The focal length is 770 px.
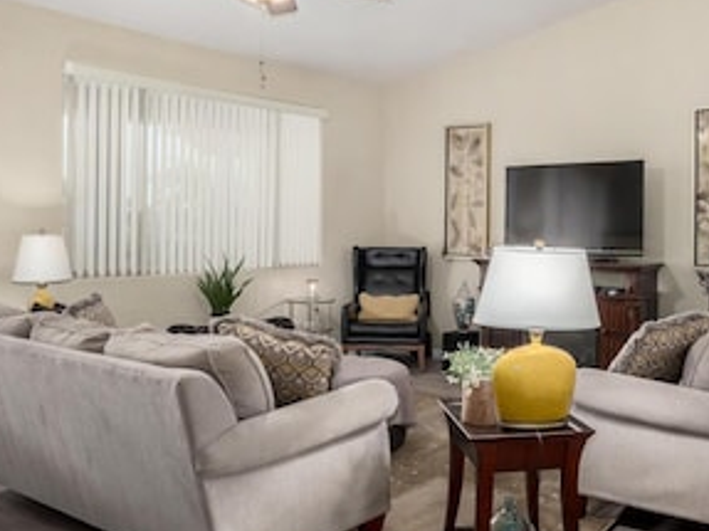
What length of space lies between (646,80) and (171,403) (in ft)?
16.1

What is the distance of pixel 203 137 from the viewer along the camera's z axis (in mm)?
6219

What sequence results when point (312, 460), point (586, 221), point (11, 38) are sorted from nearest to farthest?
point (312, 460) → point (11, 38) → point (586, 221)

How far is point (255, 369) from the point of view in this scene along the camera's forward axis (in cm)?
280

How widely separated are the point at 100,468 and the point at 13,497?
1.24 m

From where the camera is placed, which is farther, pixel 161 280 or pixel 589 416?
pixel 161 280

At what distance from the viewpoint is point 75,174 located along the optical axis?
5.49m

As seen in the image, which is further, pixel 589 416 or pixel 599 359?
pixel 599 359

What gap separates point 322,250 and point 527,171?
6.66 ft

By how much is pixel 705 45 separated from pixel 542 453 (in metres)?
4.33

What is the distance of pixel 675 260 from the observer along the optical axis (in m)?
5.83

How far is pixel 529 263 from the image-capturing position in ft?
8.88

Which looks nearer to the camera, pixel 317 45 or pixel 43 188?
pixel 43 188

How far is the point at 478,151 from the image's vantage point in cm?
693

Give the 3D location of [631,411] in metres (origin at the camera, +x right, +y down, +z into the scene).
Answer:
(1.15, 0.60, 3.07)

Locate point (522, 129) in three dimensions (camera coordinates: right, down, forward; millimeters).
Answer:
(1522, -1222, 6669)

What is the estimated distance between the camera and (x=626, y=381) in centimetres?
316

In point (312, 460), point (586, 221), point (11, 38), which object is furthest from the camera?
point (586, 221)

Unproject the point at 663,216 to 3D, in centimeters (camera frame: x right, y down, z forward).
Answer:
(249, -40, 587)

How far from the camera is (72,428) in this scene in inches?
120

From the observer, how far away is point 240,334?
318 centimetres

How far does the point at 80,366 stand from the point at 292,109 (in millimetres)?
4236

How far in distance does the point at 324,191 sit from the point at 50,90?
2.57m
